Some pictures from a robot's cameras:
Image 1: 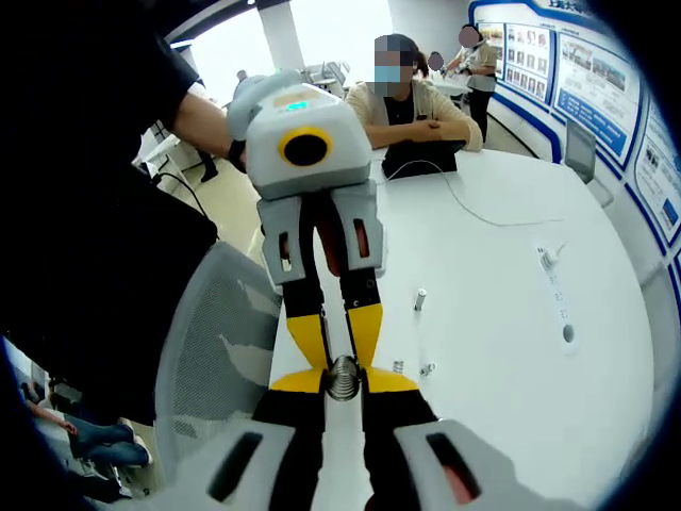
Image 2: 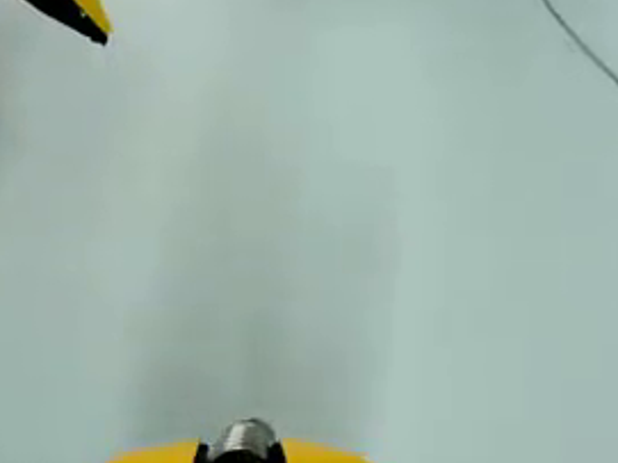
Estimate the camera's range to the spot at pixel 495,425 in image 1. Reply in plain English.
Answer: 0.226 meters from the camera.
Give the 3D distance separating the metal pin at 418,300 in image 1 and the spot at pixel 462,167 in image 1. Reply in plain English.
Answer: About 0.501 meters apart.
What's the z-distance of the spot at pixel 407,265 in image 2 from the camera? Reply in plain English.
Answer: It's about 0.199 meters away.
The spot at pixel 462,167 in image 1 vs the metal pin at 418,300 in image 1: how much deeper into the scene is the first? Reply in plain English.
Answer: The spot at pixel 462,167 in image 1 is farther by 0.245 meters.
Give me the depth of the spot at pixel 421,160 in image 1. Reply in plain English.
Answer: I'd say 0.552 meters.
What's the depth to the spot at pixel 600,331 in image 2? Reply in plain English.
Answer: Looks like 0.191 meters.
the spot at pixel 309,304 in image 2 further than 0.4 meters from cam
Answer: no
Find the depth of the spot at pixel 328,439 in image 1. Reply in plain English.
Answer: Roughly 0.266 meters from the viewpoint.
